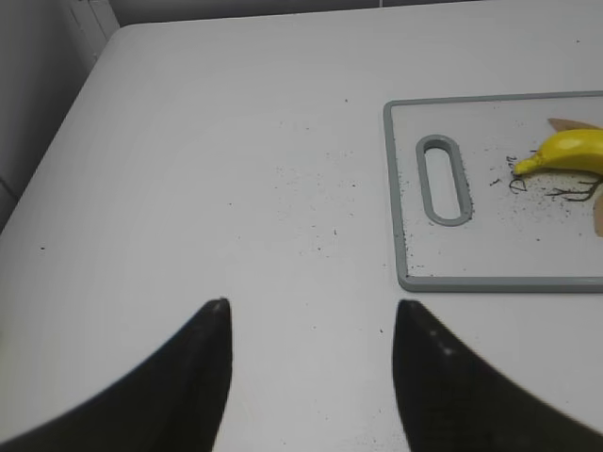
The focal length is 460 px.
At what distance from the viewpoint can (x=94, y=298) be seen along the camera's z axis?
39.3cm

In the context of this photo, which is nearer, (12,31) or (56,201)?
(56,201)

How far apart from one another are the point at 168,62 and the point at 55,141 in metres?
0.17

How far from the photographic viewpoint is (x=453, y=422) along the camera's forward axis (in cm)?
7.8

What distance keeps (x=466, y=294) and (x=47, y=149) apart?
0.46m

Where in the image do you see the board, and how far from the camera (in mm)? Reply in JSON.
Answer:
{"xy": [490, 281], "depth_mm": 360}

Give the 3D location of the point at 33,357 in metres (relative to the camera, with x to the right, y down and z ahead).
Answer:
(-0.212, 0.114, 0.366)

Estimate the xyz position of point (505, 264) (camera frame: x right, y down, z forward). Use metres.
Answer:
(0.159, 0.041, 0.368)

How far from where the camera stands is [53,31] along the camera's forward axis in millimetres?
605

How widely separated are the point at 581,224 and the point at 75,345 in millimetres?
420

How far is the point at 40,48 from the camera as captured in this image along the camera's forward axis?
22.71 inches

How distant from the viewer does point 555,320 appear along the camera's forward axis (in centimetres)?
34.2

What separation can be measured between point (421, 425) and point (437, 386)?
0.02 m

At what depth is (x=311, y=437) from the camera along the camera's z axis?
0.31 m

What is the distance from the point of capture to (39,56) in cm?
57.1

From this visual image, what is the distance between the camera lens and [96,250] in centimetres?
42.4

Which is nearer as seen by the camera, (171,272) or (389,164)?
(171,272)

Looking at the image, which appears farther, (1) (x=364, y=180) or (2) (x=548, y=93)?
(2) (x=548, y=93)
